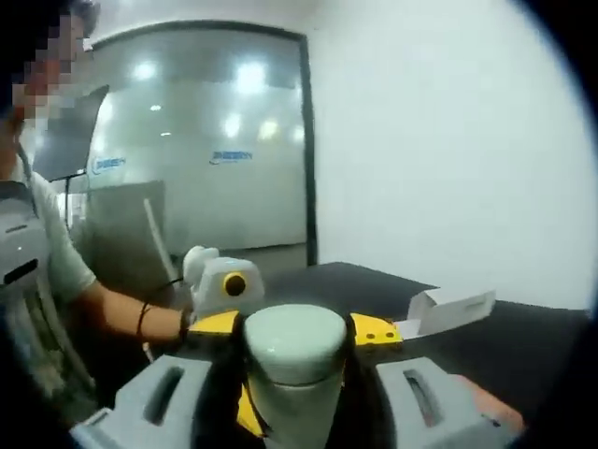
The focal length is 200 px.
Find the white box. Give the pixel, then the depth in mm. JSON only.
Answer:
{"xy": [448, 309], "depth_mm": 256}

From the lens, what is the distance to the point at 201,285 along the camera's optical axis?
0.187m

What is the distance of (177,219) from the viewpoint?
2.595ft

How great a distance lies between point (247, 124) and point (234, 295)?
936mm

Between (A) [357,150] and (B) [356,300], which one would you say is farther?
(A) [357,150]

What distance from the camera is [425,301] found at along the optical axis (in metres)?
0.303

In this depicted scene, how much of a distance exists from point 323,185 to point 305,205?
0.155m

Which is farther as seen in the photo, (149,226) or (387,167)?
(149,226)

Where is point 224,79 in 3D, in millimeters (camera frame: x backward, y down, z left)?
(-816, -796, 399)

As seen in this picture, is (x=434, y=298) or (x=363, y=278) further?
(x=363, y=278)

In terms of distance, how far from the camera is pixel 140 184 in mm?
695

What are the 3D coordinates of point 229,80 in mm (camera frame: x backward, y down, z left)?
(-829, -786, 373)

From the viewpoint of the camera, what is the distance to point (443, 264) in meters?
0.458

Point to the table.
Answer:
(523,337)

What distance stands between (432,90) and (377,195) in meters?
0.439

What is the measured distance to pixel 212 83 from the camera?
31.13 inches

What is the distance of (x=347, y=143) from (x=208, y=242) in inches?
30.56

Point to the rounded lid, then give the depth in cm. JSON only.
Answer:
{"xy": [294, 339], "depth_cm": 8.6}

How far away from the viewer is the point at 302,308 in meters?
0.118

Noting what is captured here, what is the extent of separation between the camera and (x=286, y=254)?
104.0 centimetres
